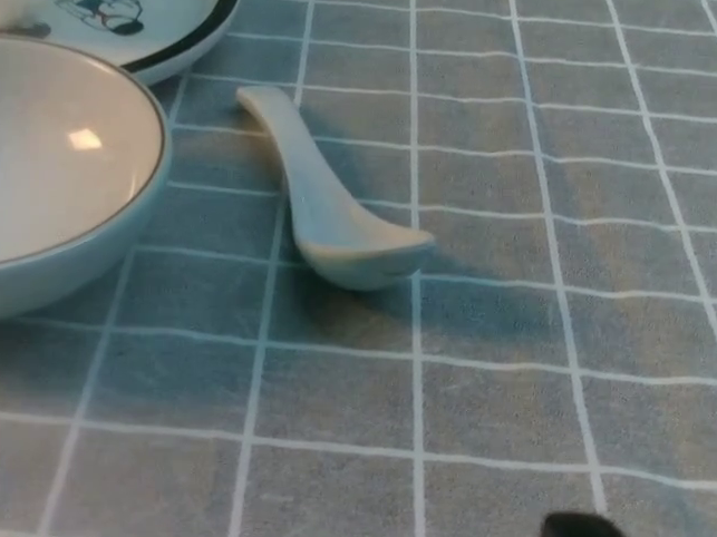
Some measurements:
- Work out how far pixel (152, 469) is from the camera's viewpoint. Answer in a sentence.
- Looking through the camera, pixel (152, 469) is about 265 millimetres away.
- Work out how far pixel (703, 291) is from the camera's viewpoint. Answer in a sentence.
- Looking through the camera, pixel (703, 291) is about 342 millimetres away.
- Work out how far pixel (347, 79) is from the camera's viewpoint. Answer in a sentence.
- Looking through the camera, pixel (347, 79) is about 430 millimetres away.
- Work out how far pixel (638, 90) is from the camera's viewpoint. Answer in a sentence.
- Looking through the camera, pixel (638, 90) is about 439 millimetres away.
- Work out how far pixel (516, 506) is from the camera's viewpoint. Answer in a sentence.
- Looking through the camera, pixel (516, 506) is about 267 millimetres away.
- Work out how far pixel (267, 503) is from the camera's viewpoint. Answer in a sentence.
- Looking through the camera, pixel (267, 503) is about 261 millimetres away.
